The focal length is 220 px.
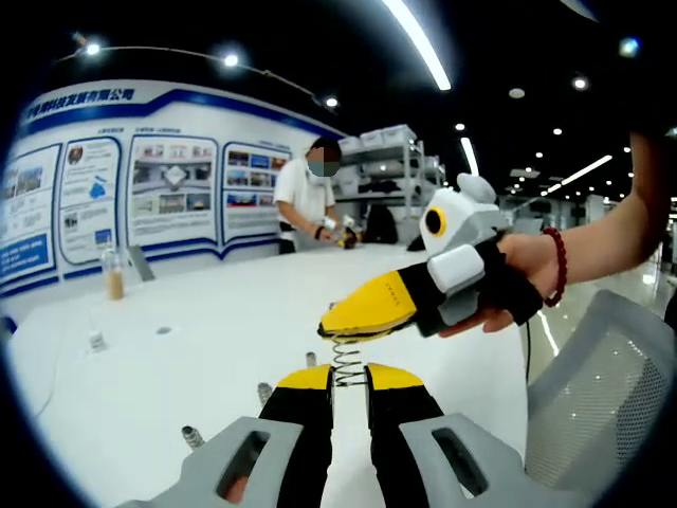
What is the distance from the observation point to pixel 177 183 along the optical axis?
1570 mm

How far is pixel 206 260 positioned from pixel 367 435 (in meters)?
2.271

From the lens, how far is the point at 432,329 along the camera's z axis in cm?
16.2

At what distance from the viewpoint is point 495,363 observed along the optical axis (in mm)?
257

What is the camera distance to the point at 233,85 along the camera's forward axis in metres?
1.745

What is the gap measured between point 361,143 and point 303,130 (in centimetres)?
92.1

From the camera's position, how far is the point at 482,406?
18.2 centimetres

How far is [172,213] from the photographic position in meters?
1.592

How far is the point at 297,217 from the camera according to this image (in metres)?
1.413

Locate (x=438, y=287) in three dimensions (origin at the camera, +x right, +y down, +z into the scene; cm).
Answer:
(5.3, 1.6, 11.7)

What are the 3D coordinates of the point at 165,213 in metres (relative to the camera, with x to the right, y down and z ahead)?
(-1.615, -0.417, 1.526)

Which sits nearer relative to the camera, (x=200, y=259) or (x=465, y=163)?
(x=200, y=259)

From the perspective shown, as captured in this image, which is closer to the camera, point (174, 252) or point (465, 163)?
point (174, 252)

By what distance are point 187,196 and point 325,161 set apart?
4.502ft

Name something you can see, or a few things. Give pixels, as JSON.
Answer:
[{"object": "small steel coil spring", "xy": [348, 359]}]

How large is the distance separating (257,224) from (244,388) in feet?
7.892

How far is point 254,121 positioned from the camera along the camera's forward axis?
6.940 feet

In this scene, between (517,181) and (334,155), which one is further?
(517,181)
